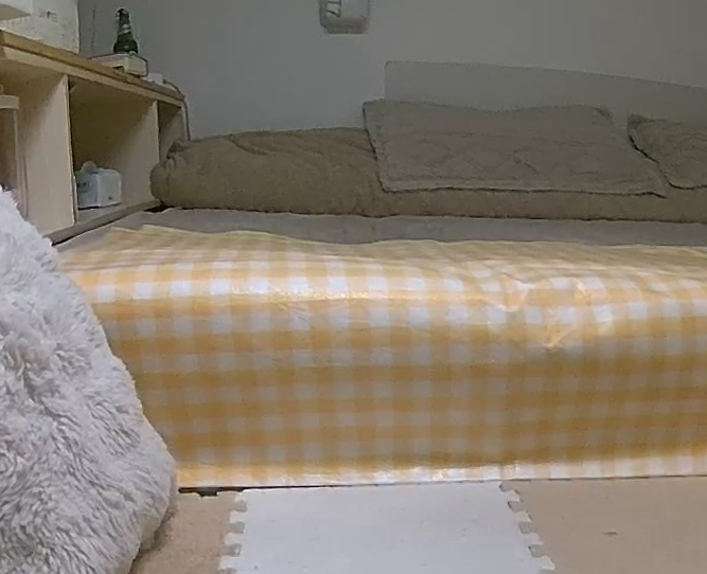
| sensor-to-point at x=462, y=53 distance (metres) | 2.25 |
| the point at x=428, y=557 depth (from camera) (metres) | 0.69 |
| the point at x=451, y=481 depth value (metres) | 0.86 |
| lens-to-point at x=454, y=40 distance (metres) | 2.24 |
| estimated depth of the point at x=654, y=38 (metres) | 2.26 |
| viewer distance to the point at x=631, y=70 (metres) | 2.28 |
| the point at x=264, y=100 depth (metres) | 2.23 |
